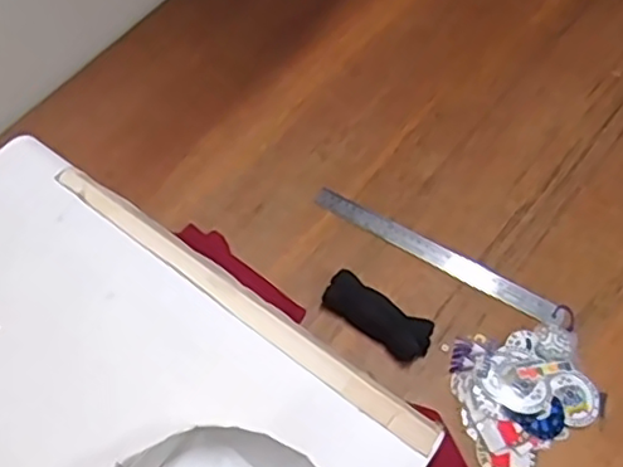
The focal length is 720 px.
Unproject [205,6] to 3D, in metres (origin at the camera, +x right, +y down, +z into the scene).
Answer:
(-0.150, -0.322, 1.036)

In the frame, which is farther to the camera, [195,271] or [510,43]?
[510,43]

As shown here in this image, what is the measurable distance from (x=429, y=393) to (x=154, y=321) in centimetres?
32.5

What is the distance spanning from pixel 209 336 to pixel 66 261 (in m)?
0.152

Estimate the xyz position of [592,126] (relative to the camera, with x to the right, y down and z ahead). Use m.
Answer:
(0.383, -0.146, 0.977)

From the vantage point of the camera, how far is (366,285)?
33.29 inches

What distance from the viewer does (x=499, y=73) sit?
1.024m

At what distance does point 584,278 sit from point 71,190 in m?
0.589

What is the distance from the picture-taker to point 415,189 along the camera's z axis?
35.80 inches

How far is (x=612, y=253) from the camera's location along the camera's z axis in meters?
0.876

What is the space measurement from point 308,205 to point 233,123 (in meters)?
0.161

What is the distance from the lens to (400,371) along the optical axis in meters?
0.792

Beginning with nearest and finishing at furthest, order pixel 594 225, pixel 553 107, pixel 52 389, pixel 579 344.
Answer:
pixel 52 389 < pixel 579 344 < pixel 594 225 < pixel 553 107

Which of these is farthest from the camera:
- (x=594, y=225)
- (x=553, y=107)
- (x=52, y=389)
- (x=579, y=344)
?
(x=553, y=107)

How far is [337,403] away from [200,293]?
15.5cm

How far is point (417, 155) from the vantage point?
963 millimetres

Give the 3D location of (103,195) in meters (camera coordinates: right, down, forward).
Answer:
(-0.198, -0.036, 0.694)

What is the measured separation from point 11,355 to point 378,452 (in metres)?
0.318

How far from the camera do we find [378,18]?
3.533ft

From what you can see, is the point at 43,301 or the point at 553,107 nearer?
the point at 43,301

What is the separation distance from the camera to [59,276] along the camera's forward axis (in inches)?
25.48

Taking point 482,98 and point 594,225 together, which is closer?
point 594,225

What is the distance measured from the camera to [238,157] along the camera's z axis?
0.932m
